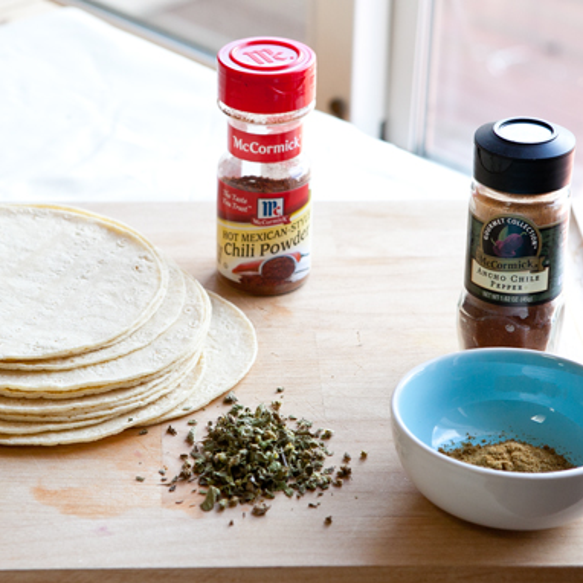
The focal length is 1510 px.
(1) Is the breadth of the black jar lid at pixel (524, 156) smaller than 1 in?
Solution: No.
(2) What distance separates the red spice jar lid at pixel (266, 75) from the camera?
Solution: That's 26.8 in.
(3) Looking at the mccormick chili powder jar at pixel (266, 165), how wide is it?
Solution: About 1.7 in across.
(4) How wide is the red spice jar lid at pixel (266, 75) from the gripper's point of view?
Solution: 1.7 in or so.
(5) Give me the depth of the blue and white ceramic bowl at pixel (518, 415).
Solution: About 25.1 in.
